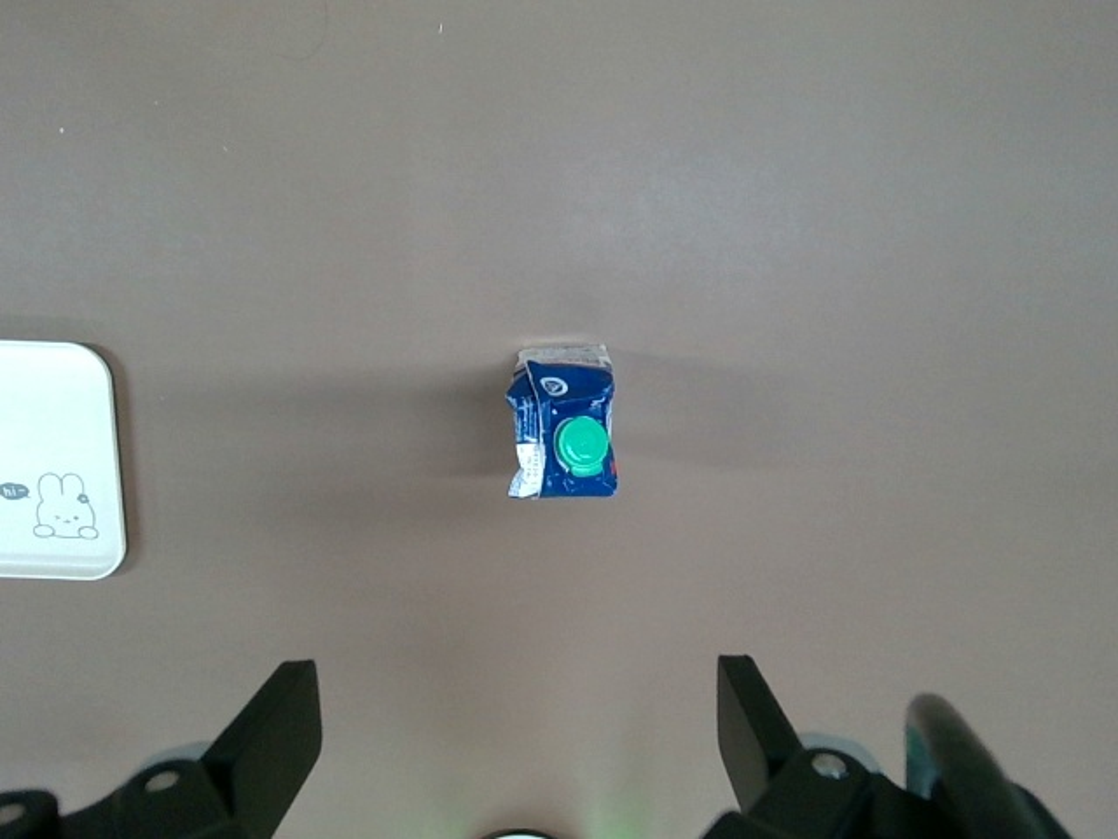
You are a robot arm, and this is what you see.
Query: I'm about to grab the green cap at pixel x=580, y=437. How wide is it (centimetres)?
Result: 3.1 centimetres
Query: What's the distance from my viewpoint to the green cap at pixel x=580, y=437 (centimetres)?
Result: 39.7 centimetres
